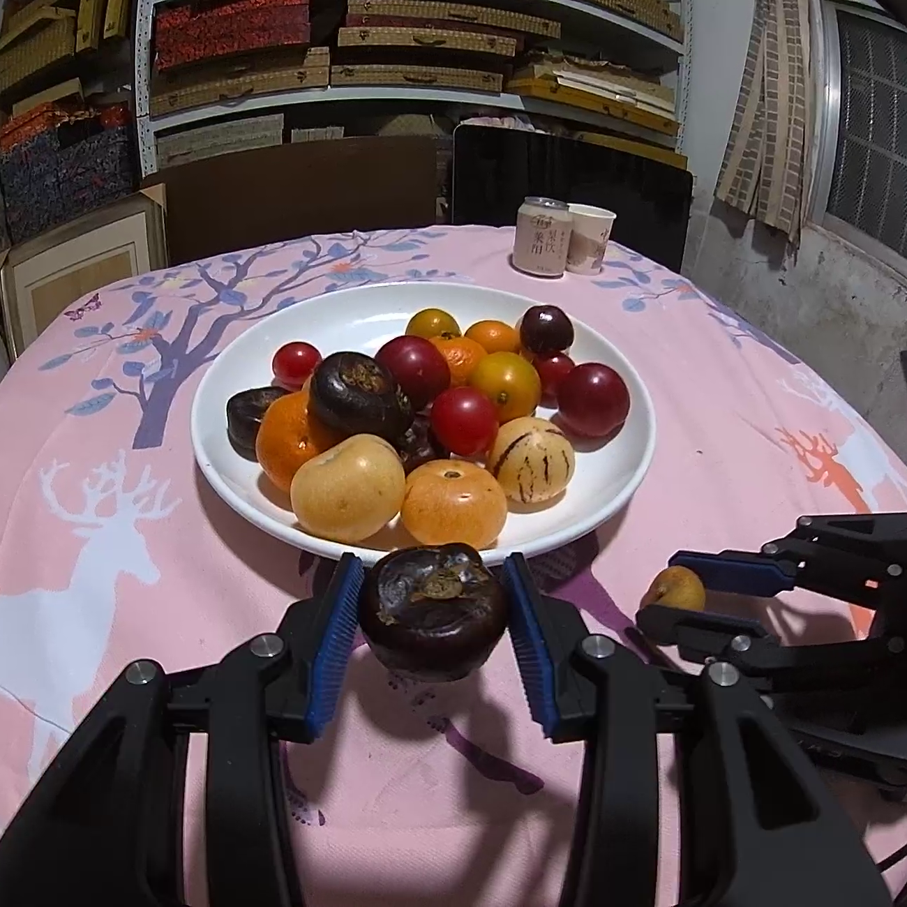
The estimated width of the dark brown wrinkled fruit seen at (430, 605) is 0.039 m.
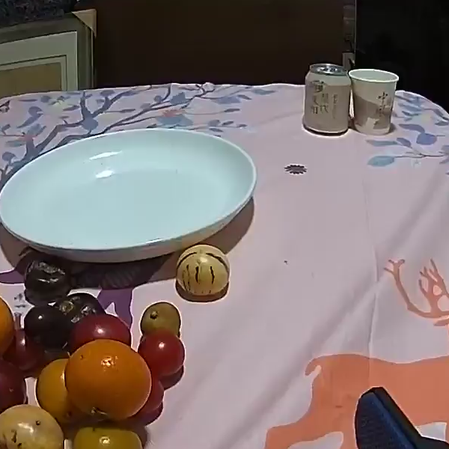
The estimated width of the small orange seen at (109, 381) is 0.045 m.
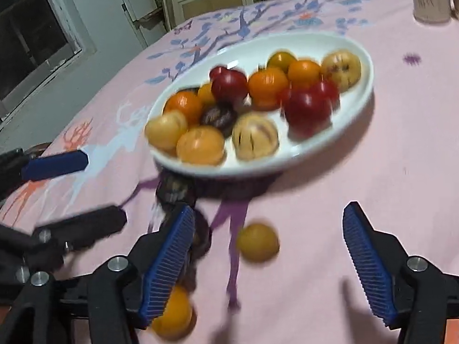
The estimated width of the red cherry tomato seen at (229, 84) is 0.037 m.
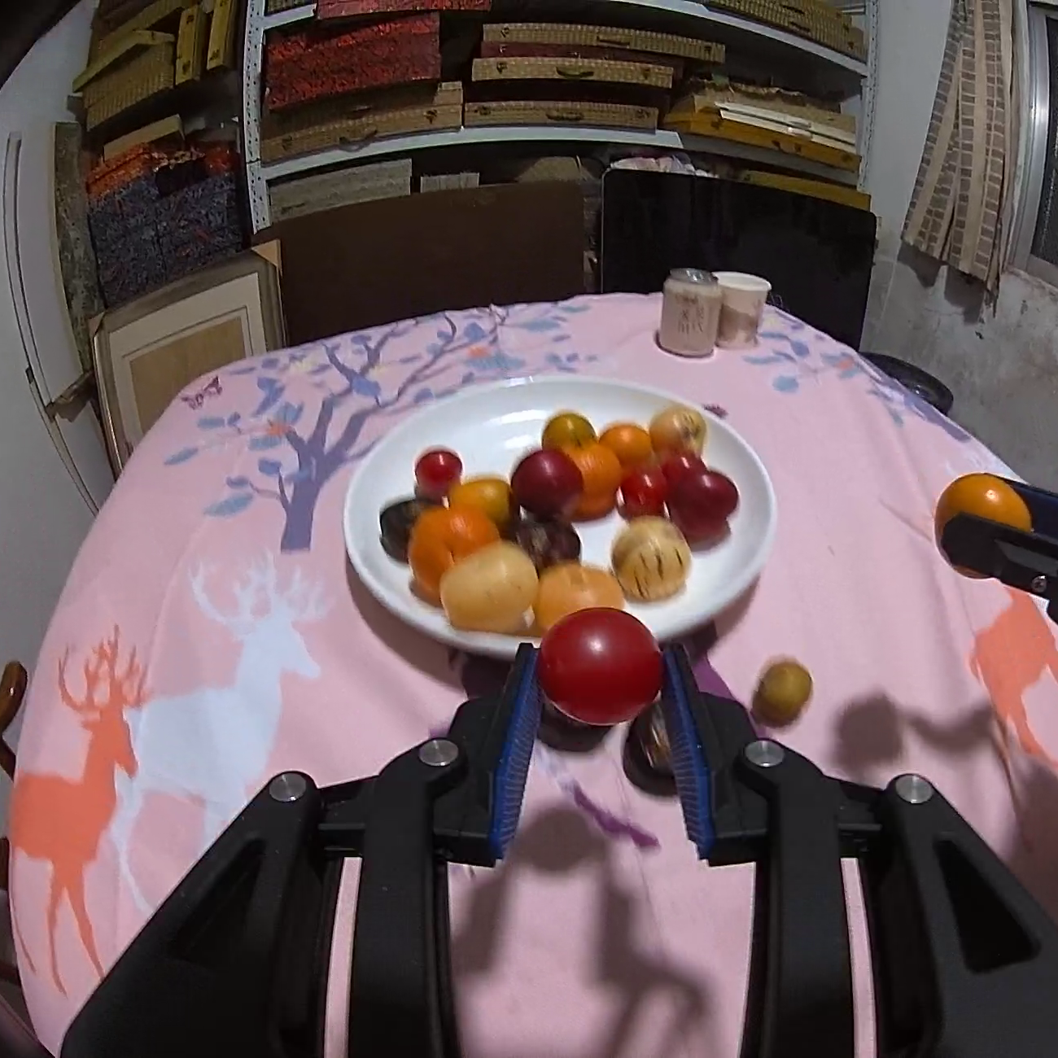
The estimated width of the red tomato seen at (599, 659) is 0.029 m.
